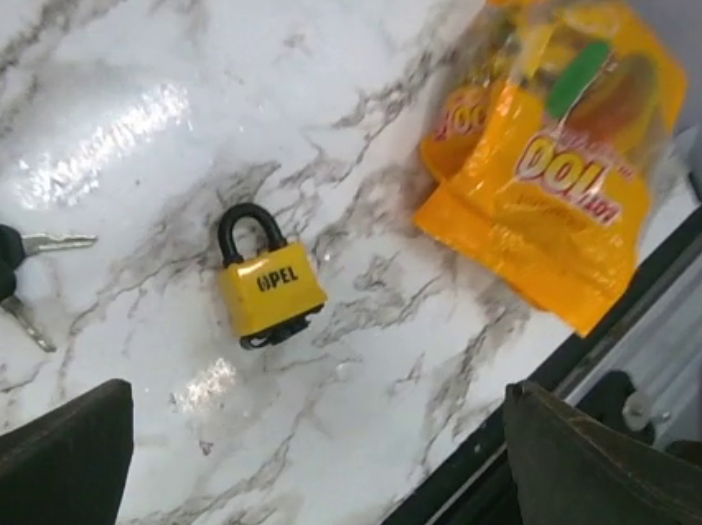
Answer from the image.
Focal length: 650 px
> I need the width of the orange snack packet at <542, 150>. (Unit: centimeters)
roughly 12.7 cm
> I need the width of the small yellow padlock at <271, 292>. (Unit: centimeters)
roughly 4.5 cm
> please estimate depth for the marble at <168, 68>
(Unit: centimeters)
roughly 31.7 cm
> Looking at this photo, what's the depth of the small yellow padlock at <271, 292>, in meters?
roughly 0.317 m
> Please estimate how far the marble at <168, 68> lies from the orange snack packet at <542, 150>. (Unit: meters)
roughly 0.203 m
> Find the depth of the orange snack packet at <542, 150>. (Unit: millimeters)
roughly 357 mm
